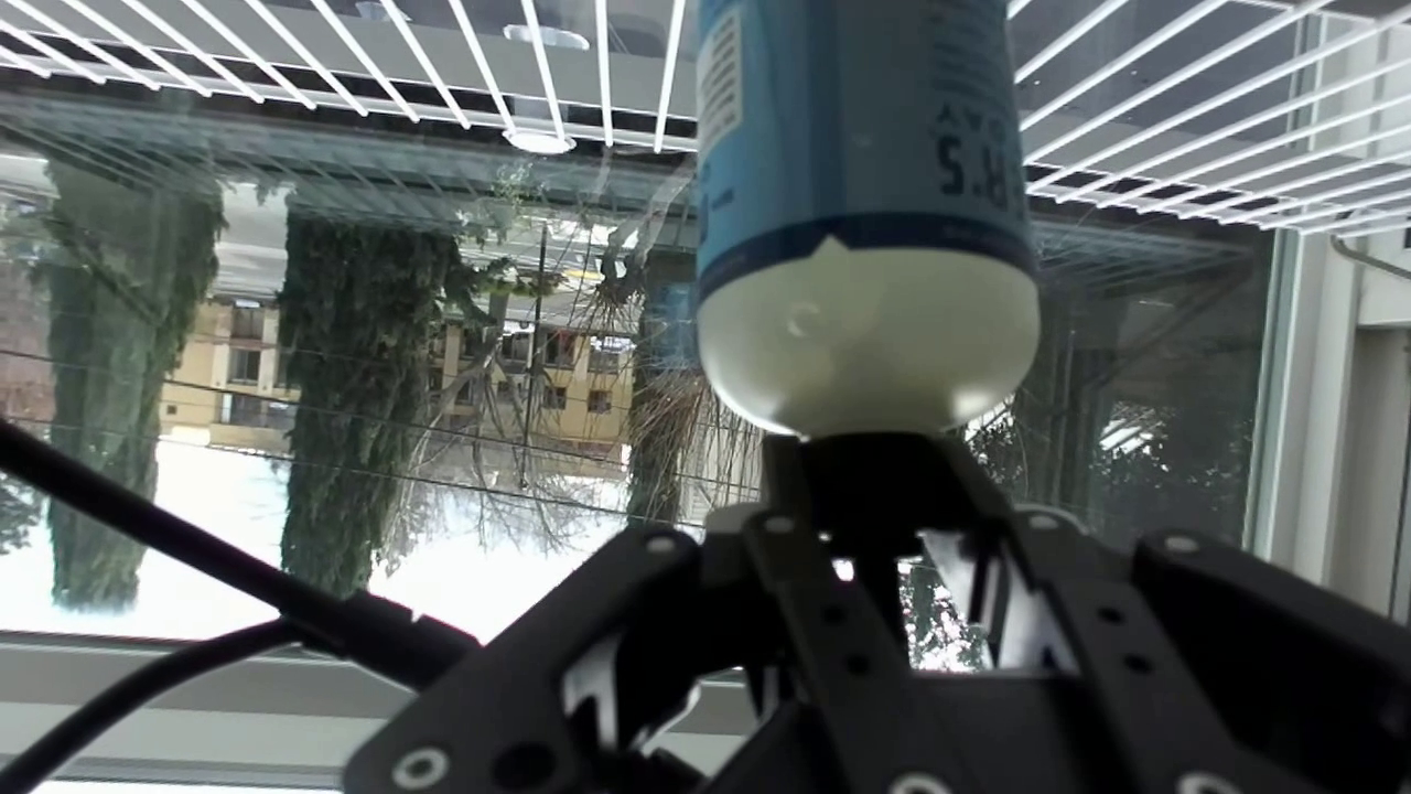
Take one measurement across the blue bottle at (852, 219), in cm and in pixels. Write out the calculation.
Physical size ≈ 6.2 cm
Edges: (698, 219), (1027, 219)
Size in the image = 1027 - 698 = 329 px
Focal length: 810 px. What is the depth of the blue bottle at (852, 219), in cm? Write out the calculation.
Depth = focal length * physical size / size in the image = 810 * 6.2 / 329 = 15.3 cm
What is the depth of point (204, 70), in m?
0.382
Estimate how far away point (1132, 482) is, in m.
0.543
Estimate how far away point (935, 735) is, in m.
0.075
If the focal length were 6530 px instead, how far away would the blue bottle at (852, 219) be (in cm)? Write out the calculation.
Depth = focal length * physical size / size in the image = 6530 * 6.2 / 329 = 123.1 cm
